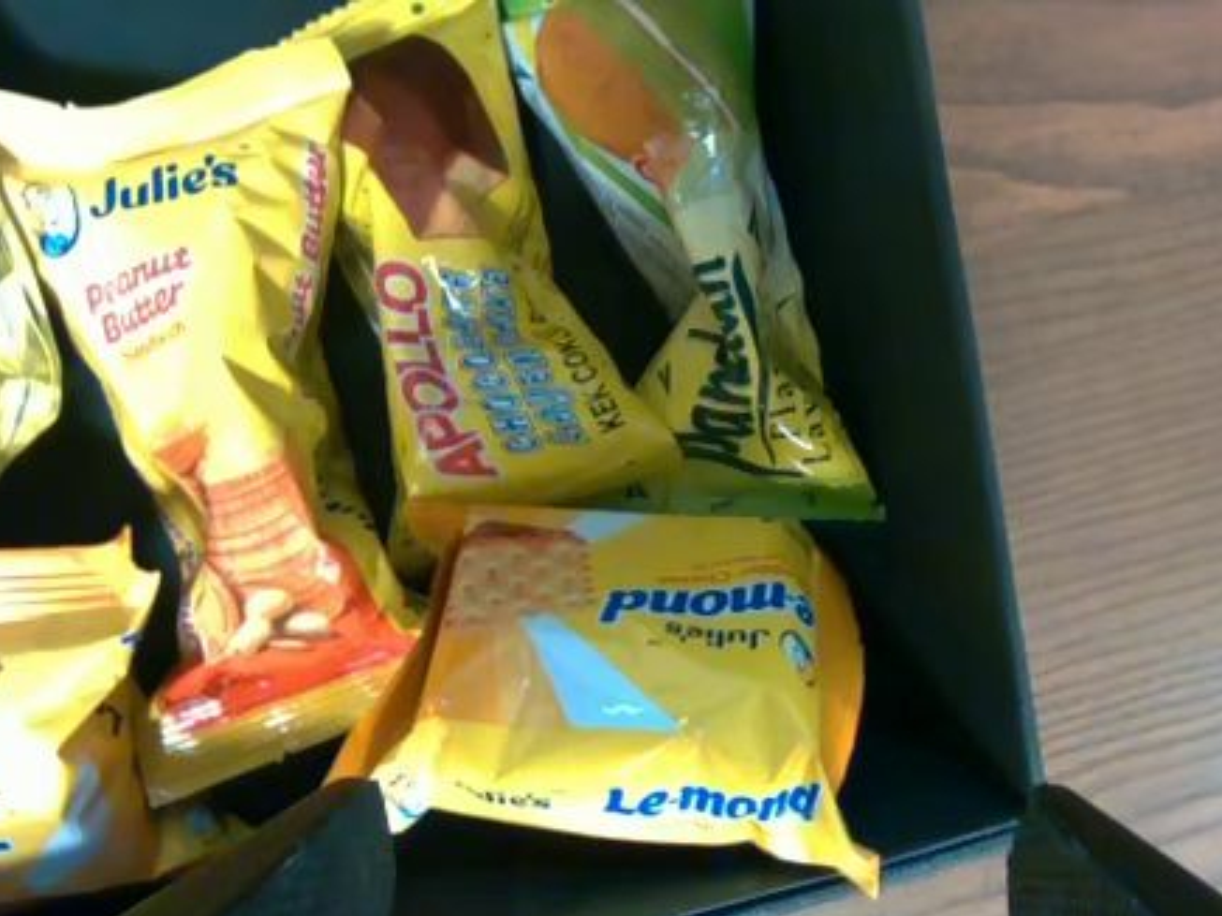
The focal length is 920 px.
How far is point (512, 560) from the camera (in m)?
0.14
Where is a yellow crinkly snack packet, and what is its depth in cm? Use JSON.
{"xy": [172, 186], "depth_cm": 14.3}
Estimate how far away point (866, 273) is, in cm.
15.1
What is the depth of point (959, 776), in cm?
14.6
